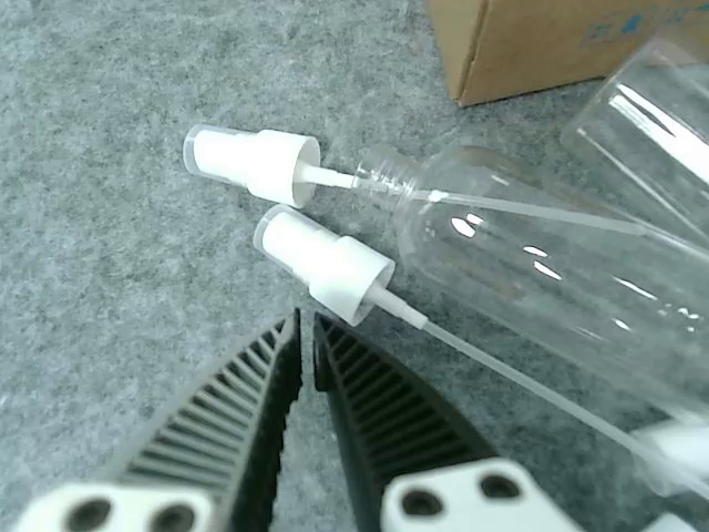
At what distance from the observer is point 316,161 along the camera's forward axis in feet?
0.574

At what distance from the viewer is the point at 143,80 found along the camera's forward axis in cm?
19.8

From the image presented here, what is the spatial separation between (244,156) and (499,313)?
100mm

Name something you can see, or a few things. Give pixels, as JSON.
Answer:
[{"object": "clear bottle", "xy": [532, 261]}]

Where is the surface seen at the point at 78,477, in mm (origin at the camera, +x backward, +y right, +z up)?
(-167, -92, -69)

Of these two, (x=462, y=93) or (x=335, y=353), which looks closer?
(x=335, y=353)

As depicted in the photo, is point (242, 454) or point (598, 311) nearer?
point (242, 454)

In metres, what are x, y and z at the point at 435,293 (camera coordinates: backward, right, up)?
(-0.165, 0.027, -0.007)

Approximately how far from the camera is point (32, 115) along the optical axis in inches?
7.86

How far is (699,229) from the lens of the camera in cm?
15.3

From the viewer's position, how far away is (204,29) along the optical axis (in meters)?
0.200

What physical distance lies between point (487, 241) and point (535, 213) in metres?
0.017

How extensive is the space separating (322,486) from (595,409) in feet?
0.289

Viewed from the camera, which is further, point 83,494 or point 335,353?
point 335,353

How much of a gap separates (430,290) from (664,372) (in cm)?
7.1

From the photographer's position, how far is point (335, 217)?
17.7cm

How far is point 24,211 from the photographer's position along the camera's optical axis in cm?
19.1

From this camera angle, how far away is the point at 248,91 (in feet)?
0.629
